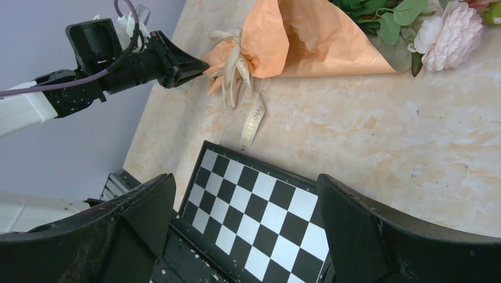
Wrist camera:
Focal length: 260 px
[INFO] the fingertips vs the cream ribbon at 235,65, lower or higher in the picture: Lower.
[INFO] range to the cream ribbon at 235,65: 19.4 inches.
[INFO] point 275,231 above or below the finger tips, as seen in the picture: Below.
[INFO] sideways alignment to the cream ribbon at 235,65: Left: 1.0 inches.
